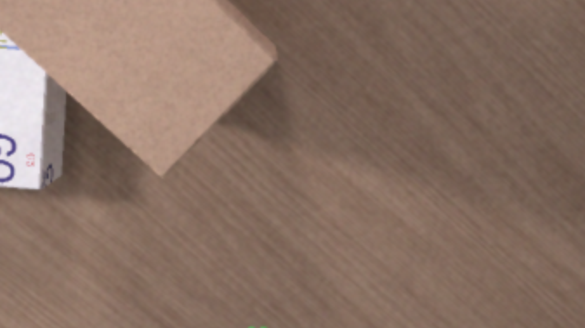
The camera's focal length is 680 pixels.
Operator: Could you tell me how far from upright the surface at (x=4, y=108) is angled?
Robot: 90 deg
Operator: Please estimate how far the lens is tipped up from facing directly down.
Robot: 12 deg
